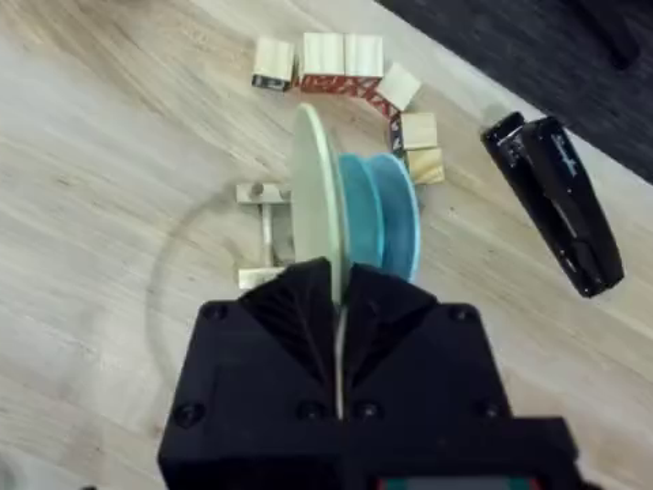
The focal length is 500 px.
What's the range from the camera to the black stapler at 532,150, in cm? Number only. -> 41.1
